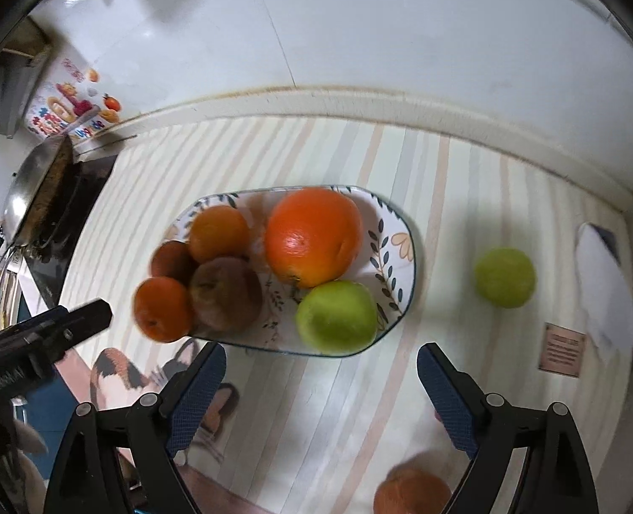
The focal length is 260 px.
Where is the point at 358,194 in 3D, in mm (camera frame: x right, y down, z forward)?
(39, -59, 239)

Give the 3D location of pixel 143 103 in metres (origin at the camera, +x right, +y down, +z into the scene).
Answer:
(-0.345, -0.315, 0.368)

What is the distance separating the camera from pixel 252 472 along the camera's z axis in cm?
18.7

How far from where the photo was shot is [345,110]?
30.4 cm

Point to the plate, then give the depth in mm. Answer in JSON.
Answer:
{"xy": [400, 236], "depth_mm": 217}

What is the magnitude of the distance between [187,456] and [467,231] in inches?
15.39

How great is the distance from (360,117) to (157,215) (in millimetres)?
317

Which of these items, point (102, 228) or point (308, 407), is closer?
point (308, 407)

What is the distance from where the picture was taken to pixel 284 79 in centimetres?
29.0

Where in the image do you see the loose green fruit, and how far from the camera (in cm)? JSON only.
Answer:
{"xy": [505, 277], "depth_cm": 16.9}

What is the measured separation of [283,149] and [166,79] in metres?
0.266

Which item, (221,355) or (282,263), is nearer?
(221,355)

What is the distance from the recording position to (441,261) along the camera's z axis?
226 millimetres

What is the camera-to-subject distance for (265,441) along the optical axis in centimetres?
19.9

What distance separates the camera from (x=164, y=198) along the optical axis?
341 mm

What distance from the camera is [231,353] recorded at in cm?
23.7

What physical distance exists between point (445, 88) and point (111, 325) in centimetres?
53.8

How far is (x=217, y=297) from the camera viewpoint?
0.191 meters

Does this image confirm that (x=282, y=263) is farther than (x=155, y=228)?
No
